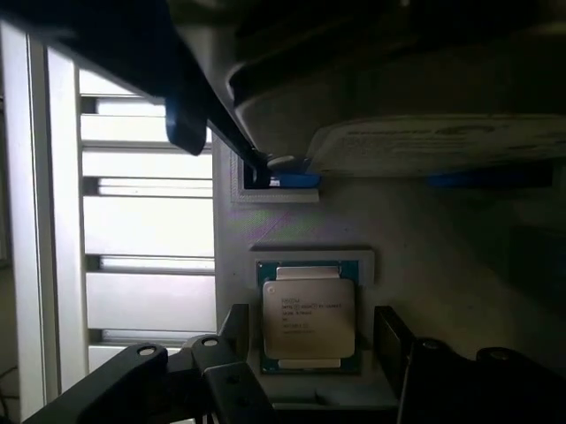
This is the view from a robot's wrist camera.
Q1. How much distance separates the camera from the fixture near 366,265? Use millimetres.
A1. ~159mm

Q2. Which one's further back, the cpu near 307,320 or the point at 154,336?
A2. The point at 154,336

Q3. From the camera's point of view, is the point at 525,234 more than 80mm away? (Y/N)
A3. Y

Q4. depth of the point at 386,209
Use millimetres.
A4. ~167mm

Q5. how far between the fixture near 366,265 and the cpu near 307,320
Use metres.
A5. ~0.037m

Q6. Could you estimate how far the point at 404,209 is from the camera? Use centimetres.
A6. ~16.7cm

